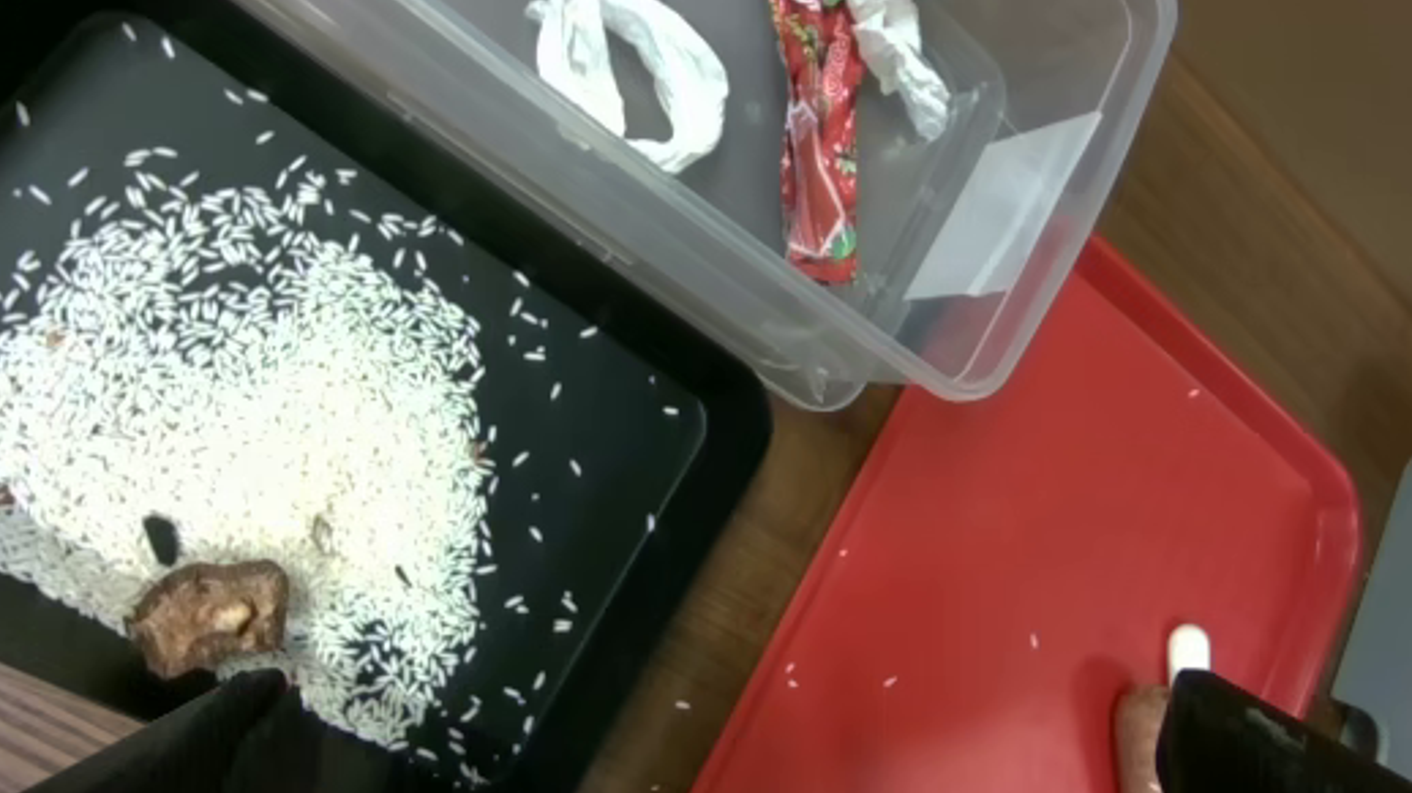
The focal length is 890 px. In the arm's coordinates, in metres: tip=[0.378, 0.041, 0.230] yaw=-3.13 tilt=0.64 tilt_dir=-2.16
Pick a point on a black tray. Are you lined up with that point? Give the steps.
Black tray: pixel (17, 36)
Where the gripper would land if lowered straight down: (475, 533)
Error right in the image ≈ -0.136 m
Error up in the image ≈ 0.149 m
Image right, in the arm's axes = (cos(yaw), sin(yaw)) = (cos(-3.13), sin(-3.13)) = (-1.000, -0.012)
Image up, in the arm's axes = (-sin(yaw), cos(yaw)) = (0.012, -1.000)
Move = error right × image right + error up × image up = -0.136 × (-1.000, -0.012) + 0.149 × (0.012, -1.000) = (0.138, -0.147) m
Goal = tip + move = (0.378, 0.041) + (0.138, -0.147) = (0.516, -0.106) m
Length of the move = √(0.138² + (-0.147)²) = 0.202 m
Lined up (within 0.02 m)? 0.202 ≥ 0.02, so no
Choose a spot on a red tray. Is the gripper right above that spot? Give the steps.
Red tray: pixel (1102, 508)
Where the gripper would land if lowered straight down: (475, 533)
Error right in the image ≈ 0.294 m
Error up in the image ≈ 0.005 m
Image right, in the arm's axes = (cos(yaw), sin(yaw)) = (cos(-3.13), sin(-3.13)) = (-1.000, -0.012)
Image up, in the arm's axes = (-sin(yaw), cos(yaw)) = (0.012, -1.000)
Move = error right × image right + error up × image up = 0.294 × (-1.000, -0.012) + 0.005 × (0.012, -1.000) = (-0.294, -0.009) m
Goal = tip + move = (0.378, 0.041) + (-0.294, -0.009) = (0.084, 0.032) m
Length of the move = √((-0.294)² + (-0.009)²) = 0.294 m
Lined up (within 0.02 m)? 0.294 ≥ 0.02, so no
